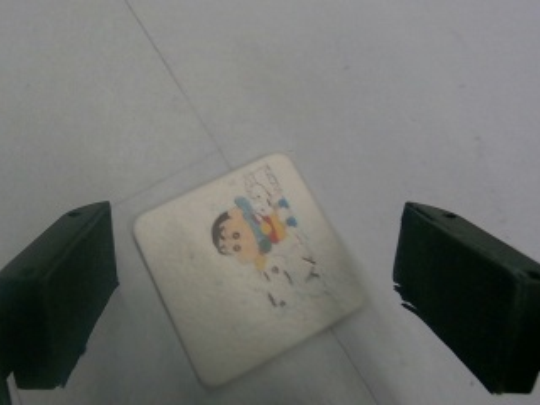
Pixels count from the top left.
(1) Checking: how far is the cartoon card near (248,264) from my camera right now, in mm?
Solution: Depth: 116 mm.
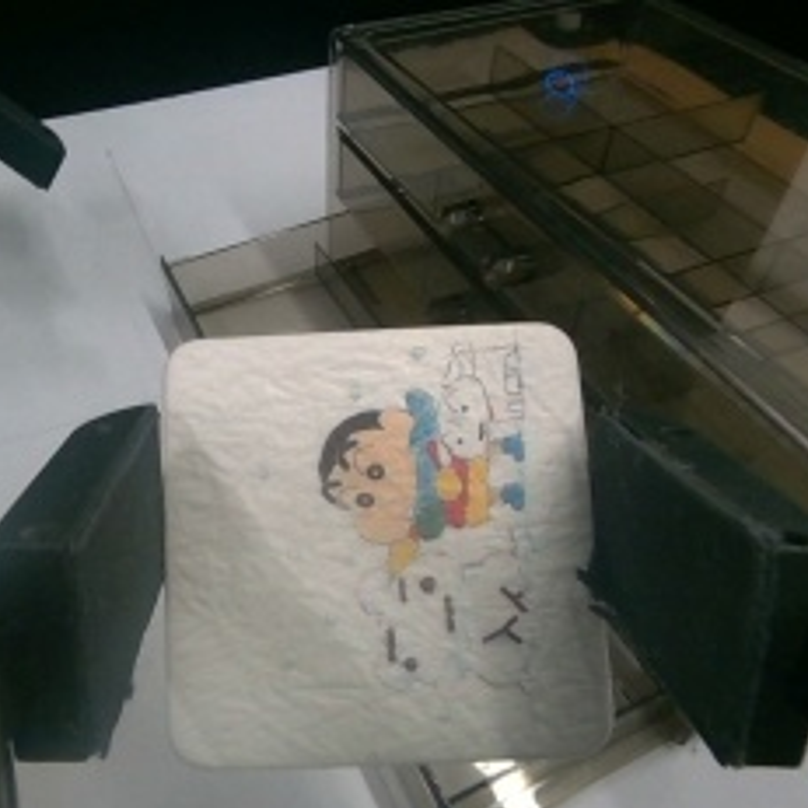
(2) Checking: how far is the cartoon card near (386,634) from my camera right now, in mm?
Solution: Depth: 95 mm.
